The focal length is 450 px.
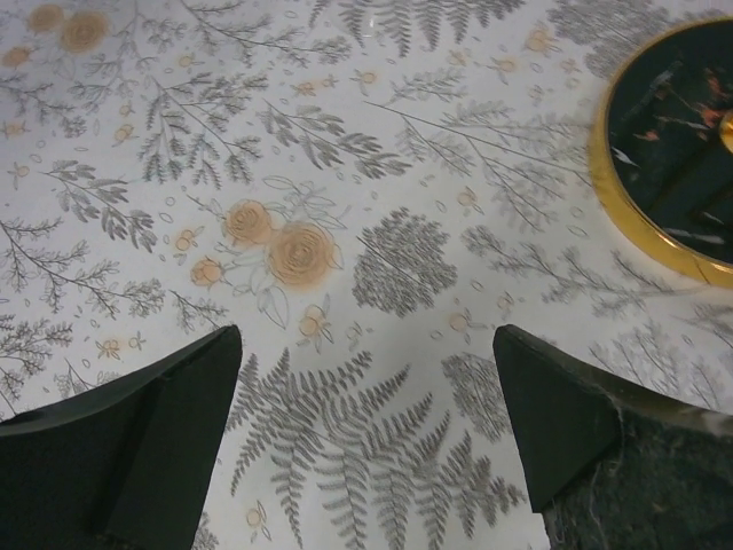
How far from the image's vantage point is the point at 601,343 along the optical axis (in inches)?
8.90

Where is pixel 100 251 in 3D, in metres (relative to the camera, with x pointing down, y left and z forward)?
(-0.018, 0.170, 0.279)

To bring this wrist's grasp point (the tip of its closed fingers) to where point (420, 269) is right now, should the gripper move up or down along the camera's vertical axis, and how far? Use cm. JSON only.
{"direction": "up", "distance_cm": 2.4}

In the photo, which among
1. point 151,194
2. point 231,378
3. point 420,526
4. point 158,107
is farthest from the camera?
point 158,107

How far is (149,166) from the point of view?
0.294 meters

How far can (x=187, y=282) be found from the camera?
0.265 m

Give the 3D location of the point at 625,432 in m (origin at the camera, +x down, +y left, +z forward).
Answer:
(0.026, -0.043, 0.074)

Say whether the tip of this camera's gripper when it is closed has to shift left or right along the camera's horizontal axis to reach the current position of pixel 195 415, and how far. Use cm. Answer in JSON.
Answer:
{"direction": "left", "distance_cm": 4.3}

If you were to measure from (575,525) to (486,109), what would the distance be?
0.241 m

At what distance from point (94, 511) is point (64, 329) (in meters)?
0.240

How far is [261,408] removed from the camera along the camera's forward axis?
0.238 metres

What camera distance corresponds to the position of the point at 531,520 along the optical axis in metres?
0.207

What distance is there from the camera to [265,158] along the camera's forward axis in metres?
0.284

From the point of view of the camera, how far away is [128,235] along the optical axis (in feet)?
0.919

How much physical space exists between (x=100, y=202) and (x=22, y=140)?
8.9cm

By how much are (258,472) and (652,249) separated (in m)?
0.233

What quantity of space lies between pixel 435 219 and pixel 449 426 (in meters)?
0.113

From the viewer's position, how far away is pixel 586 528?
0.289ft

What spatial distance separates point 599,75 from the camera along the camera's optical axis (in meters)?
0.271

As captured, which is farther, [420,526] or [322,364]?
[322,364]

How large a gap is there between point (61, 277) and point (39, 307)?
0.022m

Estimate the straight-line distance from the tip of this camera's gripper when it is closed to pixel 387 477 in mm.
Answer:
107

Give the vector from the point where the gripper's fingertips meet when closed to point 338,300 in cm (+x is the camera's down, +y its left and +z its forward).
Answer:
(-0.7, 1.7, 10.1)

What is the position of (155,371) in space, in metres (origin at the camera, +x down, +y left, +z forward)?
(0.021, 0.050, 0.104)

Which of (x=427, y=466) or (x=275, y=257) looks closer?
(x=427, y=466)

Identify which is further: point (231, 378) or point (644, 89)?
point (644, 89)

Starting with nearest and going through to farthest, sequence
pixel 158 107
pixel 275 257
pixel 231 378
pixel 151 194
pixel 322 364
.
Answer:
pixel 231 378
pixel 322 364
pixel 275 257
pixel 151 194
pixel 158 107
